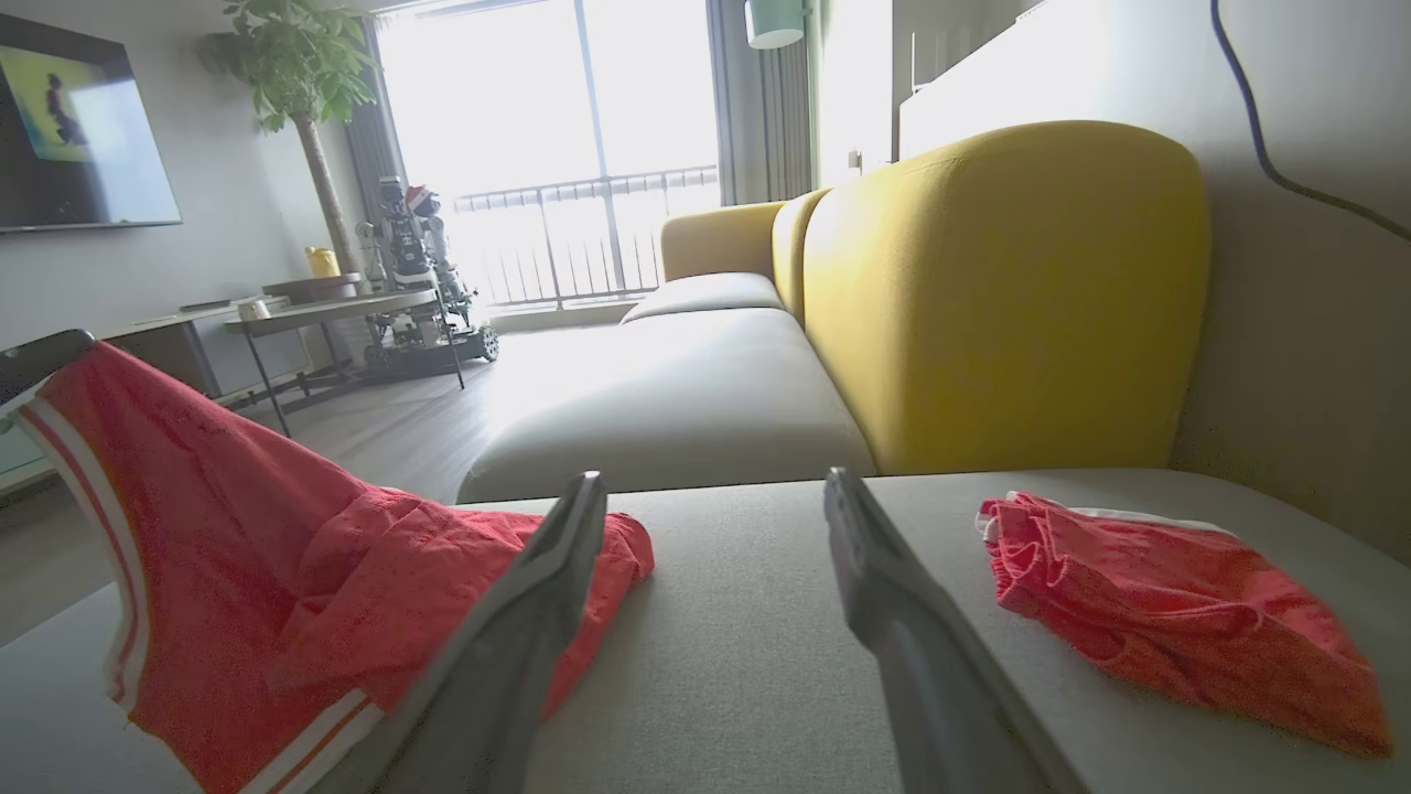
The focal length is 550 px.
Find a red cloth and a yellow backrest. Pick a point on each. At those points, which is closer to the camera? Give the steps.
Red cloth: at (305, 577), depth ≈ 24.5 cm
Yellow backrest: at (1006, 257), depth ≈ 53.2 cm
Depths: 24.5 < 53.2
Answer: red cloth
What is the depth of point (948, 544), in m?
0.391
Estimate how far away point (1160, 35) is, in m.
0.566
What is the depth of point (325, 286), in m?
2.567
